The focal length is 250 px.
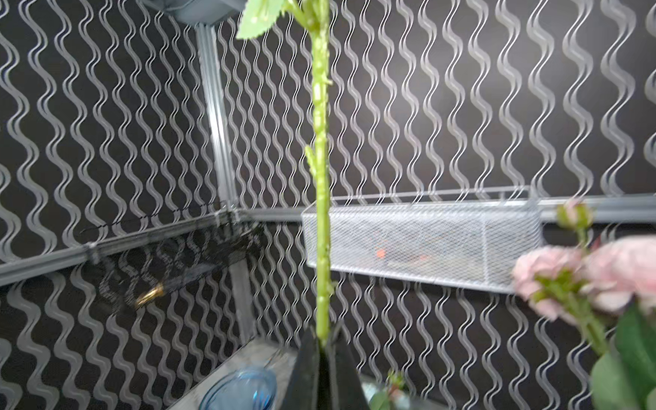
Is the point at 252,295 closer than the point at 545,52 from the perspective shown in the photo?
No

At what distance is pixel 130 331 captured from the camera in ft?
1.952

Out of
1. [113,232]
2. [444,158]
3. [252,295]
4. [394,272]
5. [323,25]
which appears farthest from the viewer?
[252,295]

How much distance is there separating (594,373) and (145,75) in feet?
2.954

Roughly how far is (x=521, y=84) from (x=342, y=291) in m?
0.555

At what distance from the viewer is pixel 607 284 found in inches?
7.32

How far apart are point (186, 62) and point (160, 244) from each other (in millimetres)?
495

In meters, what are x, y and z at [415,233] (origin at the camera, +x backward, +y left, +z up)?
(-0.408, -0.140, -0.042)

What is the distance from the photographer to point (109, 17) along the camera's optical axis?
558mm

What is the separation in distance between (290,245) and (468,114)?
0.537m

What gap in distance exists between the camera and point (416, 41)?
1.619ft

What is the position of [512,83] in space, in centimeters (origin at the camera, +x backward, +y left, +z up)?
(-42.5, -31.1, 19.2)

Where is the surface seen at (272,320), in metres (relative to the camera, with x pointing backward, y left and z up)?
(-0.829, 0.185, -0.353)

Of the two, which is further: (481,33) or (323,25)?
(481,33)

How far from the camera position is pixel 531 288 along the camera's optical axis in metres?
0.280

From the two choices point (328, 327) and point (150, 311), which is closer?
point (328, 327)

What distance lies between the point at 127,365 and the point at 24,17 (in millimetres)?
703

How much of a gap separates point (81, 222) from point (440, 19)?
2.685 ft

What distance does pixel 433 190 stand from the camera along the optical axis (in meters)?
0.519

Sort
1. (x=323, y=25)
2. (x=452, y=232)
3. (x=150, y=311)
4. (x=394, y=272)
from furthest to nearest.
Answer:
1. (x=150, y=311)
2. (x=394, y=272)
3. (x=452, y=232)
4. (x=323, y=25)

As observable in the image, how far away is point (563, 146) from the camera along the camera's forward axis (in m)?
0.405

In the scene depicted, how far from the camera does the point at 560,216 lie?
27.7cm

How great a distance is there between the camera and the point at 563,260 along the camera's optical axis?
0.849ft
